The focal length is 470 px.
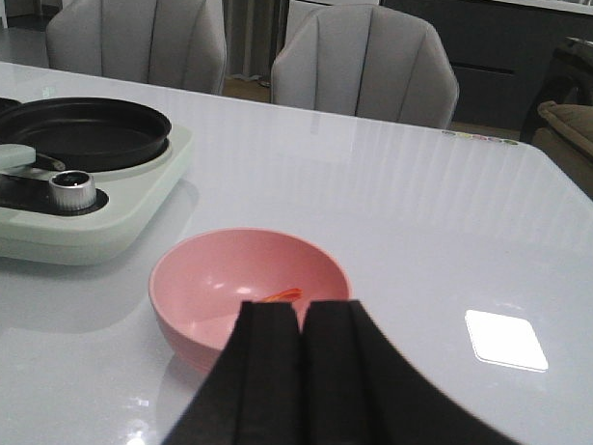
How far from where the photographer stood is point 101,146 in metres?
0.48

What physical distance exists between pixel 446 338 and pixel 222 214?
252 mm

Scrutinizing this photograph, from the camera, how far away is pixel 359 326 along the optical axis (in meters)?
0.10

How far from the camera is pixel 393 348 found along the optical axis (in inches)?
3.51

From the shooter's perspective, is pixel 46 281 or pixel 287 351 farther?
pixel 46 281

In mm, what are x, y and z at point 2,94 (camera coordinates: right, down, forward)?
(-465, -203, 747)

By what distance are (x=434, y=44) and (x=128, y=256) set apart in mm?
1048

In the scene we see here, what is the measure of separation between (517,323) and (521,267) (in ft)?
0.33

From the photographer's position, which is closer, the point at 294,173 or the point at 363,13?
the point at 294,173

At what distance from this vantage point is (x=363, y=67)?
1.28m

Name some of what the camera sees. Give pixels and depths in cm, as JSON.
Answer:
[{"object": "round black pan", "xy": [81, 131], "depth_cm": 50.9}, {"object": "pink bowl", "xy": [248, 278], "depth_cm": 36.9}]

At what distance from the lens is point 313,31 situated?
4.030 feet

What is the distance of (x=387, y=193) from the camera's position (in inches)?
23.83

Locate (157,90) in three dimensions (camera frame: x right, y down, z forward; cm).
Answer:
(-25.5, -24.3, 86.8)

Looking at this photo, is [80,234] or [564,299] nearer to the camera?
[80,234]

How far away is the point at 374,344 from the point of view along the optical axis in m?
0.09

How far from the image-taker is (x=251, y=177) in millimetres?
596

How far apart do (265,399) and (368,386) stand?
1.7 cm
